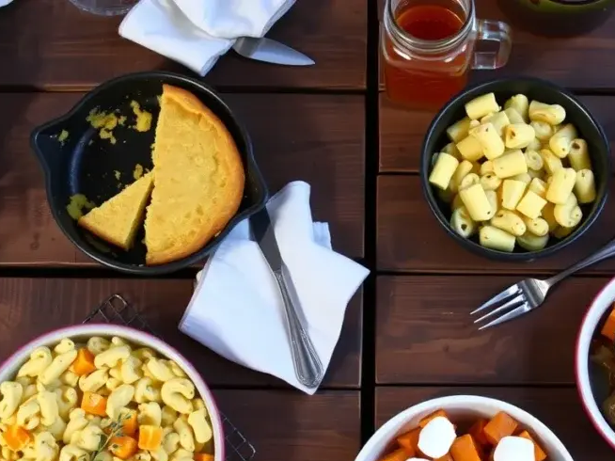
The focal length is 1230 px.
[INFO] the white cloth napkin at (257, 296) width, estimated: 14.2 centimetres
[INFO] the cornbread slice at (190, 177) long side: 13.5 centimetres
[INFO] distance camera to the cornbread slice at (190, 177): 104.9 centimetres
[INFO] true width of the cornbread slice at (190, 177): 7.4 centimetres
